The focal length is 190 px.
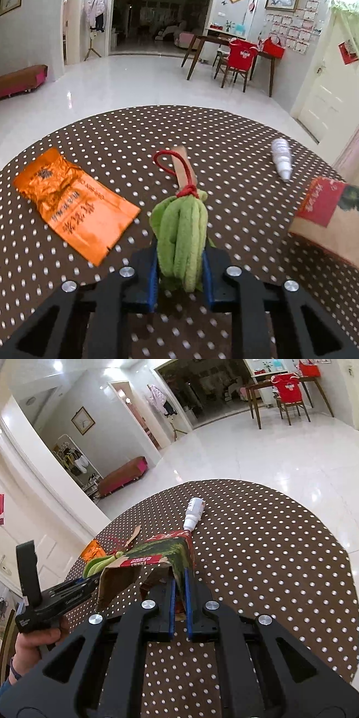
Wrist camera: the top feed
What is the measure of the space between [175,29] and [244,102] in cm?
372.4

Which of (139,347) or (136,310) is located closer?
(136,310)

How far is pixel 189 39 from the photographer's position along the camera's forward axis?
396.0cm

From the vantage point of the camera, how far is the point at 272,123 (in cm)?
205.7

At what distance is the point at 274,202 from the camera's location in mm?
182

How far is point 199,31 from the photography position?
371.5cm

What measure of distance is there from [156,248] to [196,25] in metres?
5.45

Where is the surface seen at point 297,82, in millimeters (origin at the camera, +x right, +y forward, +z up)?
(1715, 2158, 1443)

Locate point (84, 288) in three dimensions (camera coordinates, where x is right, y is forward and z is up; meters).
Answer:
(-0.043, 0.068, -0.048)

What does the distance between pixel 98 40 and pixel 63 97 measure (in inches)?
94.83

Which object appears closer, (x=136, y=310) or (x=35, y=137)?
(x=136, y=310)

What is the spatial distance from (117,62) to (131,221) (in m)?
3.80

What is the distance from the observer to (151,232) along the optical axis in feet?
0.47

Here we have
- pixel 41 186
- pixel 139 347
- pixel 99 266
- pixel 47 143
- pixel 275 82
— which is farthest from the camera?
pixel 275 82

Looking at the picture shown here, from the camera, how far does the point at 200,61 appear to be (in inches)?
144.95

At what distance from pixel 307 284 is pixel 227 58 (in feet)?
9.54

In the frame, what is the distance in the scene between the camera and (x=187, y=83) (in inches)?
97.78

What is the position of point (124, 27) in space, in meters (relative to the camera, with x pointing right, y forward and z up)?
(-1.430, 3.718, 4.003)

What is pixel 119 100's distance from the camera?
5.971ft

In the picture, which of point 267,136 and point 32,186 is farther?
point 267,136

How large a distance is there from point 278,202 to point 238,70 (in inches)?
112.93

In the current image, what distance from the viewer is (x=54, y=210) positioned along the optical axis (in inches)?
5.37

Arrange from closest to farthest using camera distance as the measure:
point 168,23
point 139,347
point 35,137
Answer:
point 139,347 → point 35,137 → point 168,23
